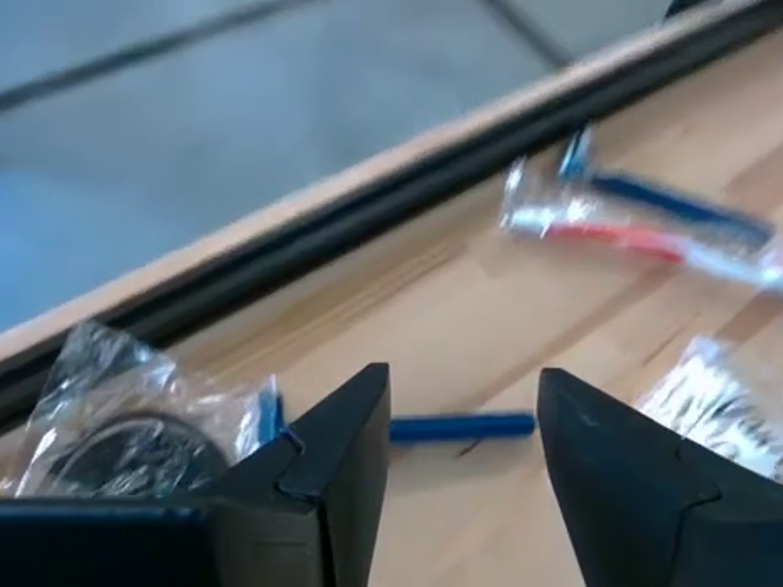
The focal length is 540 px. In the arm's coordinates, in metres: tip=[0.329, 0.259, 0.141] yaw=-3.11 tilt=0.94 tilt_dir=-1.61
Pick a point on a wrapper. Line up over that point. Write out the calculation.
Wrapper: at (723, 400)
Going straight down, the gripper lands at: (413, 525)
Gap right in the picture ≈ 0.126 m
Gap up in the picture ≈ 0.045 m
Picture right, in the arm's axes = (cos(yaw), sin(yaw)) = (cos(-3.11), sin(-3.11)) = (-1.000, -0.032)
Picture up, in the arm's axes = (-sin(yaw), cos(yaw)) = (0.032, -1.000)
Move = gap right × picture right + gap up × picture up = 0.126 × (-1.000, -0.032) + 0.045 × (0.032, -1.000) = (-0.125, -0.049) m
New position = tip + move = (0.329, 0.259) + (-0.125, -0.049) = (0.204, 0.210) m
Length of the move = √((-0.125)² + (-0.049)²) = 0.134 m
Lined up before moving (within 0.02 m)? 0.134 ≥ 0.02, so no
